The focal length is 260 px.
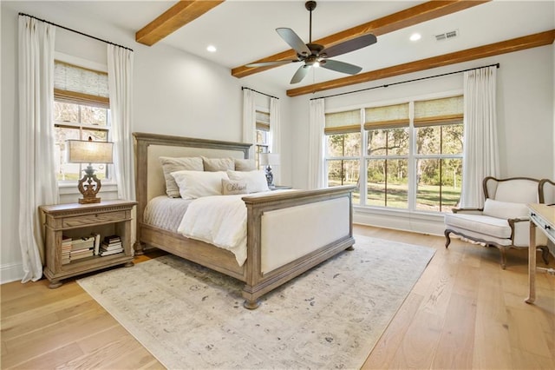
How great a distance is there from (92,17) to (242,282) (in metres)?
3.58

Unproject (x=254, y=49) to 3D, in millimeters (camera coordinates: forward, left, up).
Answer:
(4020, 355, 2095)

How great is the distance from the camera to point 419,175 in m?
4.89

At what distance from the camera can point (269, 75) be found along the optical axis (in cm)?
516

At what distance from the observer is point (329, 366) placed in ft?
4.95

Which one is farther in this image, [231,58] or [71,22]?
[231,58]

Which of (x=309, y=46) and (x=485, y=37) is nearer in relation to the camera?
(x=309, y=46)

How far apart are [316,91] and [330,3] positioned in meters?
3.03

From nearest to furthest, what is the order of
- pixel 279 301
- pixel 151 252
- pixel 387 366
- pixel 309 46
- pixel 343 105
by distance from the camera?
pixel 387 366
pixel 279 301
pixel 309 46
pixel 151 252
pixel 343 105

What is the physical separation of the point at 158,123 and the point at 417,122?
4405 millimetres

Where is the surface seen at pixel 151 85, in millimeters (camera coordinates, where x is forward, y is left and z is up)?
(3703, 1794, 1412)

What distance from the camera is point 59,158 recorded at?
301 centimetres

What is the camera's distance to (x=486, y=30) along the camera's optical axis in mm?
3463

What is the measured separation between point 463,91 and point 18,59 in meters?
5.89

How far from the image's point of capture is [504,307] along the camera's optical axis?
2184mm

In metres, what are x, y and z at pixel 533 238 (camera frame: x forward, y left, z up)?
(2.21, -2.17, -0.45)

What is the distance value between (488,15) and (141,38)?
14.1ft

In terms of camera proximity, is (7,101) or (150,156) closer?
(7,101)

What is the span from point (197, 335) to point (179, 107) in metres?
3.34

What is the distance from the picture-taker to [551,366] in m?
1.52

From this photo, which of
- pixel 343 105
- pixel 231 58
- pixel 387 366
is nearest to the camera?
pixel 387 366

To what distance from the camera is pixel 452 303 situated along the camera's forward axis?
2.24m

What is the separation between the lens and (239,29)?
347 cm
